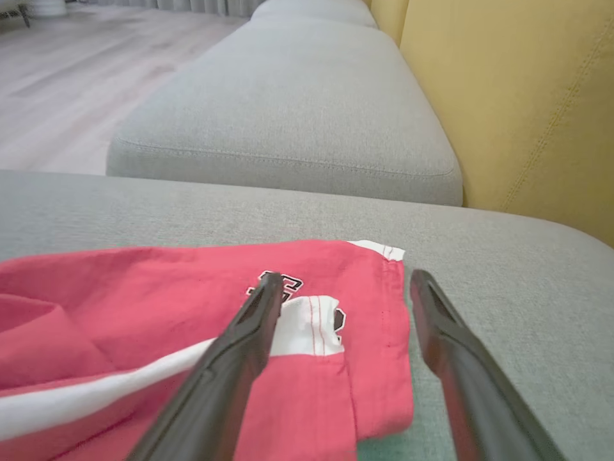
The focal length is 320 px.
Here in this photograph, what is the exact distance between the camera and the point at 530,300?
23.4 cm

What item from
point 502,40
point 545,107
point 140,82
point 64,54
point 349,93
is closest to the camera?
point 545,107

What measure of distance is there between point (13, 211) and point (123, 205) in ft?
0.272

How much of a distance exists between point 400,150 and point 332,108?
0.139 m

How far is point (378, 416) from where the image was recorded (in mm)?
141

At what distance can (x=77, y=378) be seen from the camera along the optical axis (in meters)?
0.133

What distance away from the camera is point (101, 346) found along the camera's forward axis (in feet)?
0.514

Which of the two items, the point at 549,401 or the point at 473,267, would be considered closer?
the point at 549,401

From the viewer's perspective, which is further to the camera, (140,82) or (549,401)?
(140,82)

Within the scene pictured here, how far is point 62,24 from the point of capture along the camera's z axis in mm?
2420

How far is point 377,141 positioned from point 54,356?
1.486ft

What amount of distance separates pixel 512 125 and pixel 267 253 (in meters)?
0.409

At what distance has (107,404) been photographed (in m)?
0.126

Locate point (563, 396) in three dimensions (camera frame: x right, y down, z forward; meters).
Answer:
(0.163, 0.105, 0.173)

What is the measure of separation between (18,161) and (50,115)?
346mm

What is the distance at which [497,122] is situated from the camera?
45.9cm

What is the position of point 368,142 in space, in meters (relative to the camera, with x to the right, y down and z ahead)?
(0.095, -0.134, 0.485)

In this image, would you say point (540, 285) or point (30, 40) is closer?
point (540, 285)

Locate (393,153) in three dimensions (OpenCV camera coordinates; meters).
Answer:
(0.132, -0.116, 0.478)

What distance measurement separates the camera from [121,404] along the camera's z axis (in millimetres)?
129

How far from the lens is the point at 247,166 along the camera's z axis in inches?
18.58

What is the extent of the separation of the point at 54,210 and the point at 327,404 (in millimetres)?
279

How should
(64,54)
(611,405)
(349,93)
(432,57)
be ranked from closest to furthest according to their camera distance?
(611,405)
(349,93)
(432,57)
(64,54)
